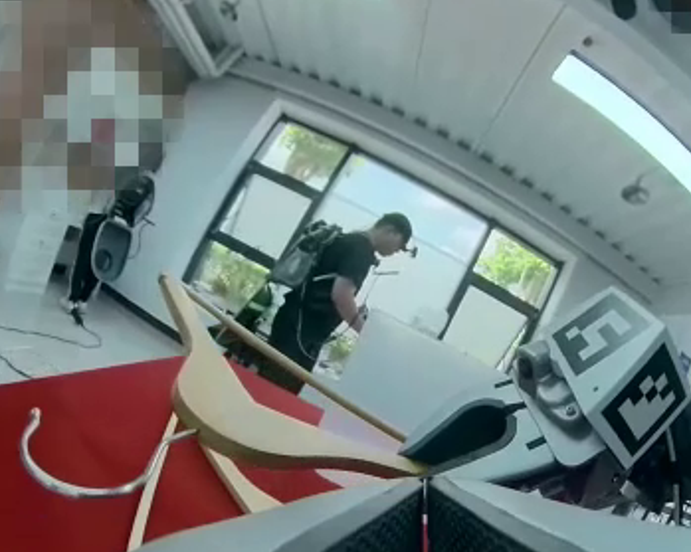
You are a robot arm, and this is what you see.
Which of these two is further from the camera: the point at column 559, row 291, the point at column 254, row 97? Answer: the point at column 254, row 97
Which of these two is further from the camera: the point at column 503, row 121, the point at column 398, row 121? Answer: the point at column 398, row 121
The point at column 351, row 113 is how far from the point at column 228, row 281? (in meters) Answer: 2.2 meters
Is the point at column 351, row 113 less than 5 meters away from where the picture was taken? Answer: yes
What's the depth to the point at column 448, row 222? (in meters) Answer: 3.1 meters
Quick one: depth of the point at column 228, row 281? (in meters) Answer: 3.4 meters
